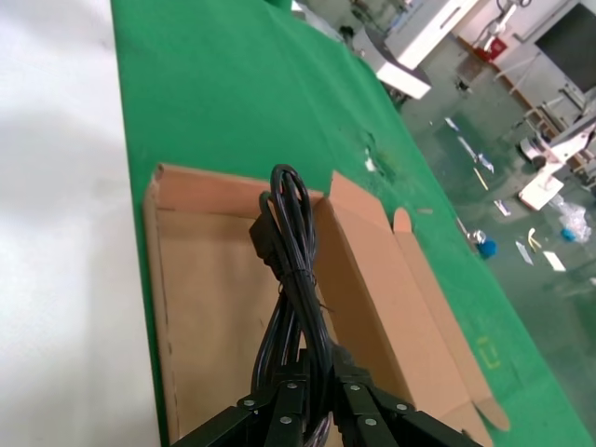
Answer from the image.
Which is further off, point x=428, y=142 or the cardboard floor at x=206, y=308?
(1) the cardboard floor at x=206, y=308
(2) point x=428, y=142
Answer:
(2)
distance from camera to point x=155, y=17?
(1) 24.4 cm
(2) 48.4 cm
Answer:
(2)
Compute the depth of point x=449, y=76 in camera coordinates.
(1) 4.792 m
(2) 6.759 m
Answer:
(1)
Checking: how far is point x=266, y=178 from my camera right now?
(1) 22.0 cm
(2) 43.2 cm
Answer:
(2)
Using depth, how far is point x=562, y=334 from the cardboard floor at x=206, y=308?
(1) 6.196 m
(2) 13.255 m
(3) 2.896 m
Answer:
(3)
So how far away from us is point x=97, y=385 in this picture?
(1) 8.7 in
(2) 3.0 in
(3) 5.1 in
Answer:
(1)
